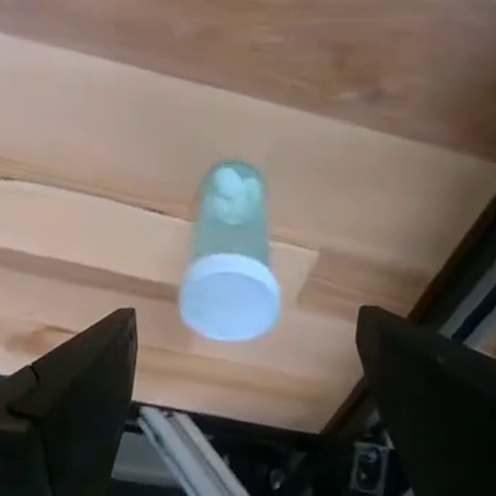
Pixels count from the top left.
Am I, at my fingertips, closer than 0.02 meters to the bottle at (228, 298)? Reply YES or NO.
YES.
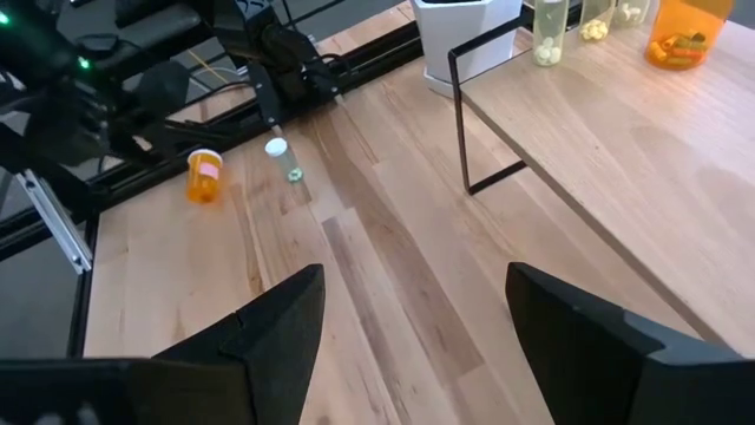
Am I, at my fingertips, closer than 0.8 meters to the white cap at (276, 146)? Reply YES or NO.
YES.
